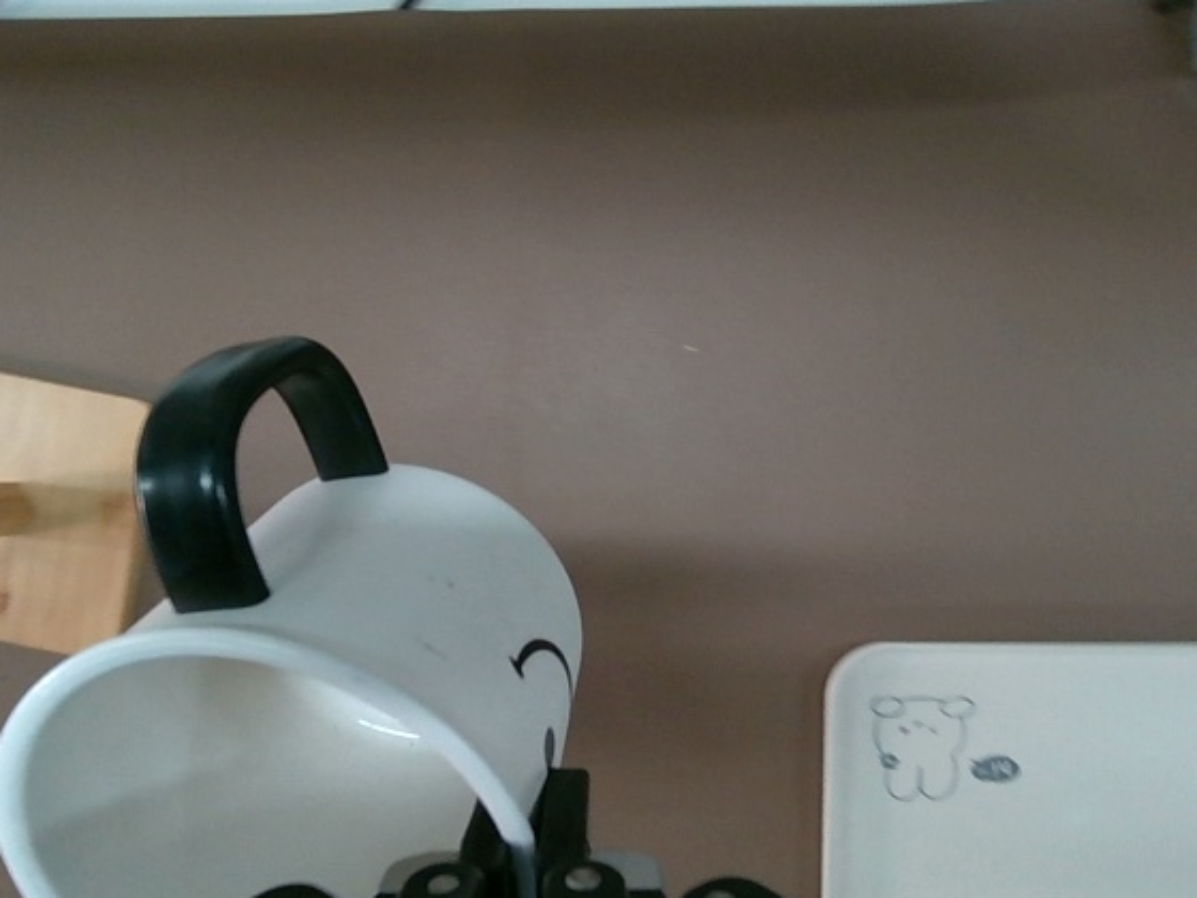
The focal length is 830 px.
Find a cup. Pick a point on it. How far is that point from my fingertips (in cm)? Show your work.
Where the fingertips would meet: pixel (536, 818), depth ≈ 16.4 cm
Cup: pixel (351, 672), depth ≈ 11.5 cm
Ahead = object depth − fingertip depth = 11.5 − 16.4 = -4.9 cm
Right of the fingertips ≈ -2.3 cm
Down from the fingertips ≈ -3.9 cm
Total distance = √(ahead² + right² + down²) = √((-4.9)² + (-2.3)² + (-3.9)²) = 6.7 cm
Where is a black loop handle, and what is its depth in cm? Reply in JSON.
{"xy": [184, 465], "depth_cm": 11.2}
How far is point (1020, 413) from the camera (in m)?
0.477
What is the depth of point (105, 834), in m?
0.152
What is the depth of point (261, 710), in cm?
19.2
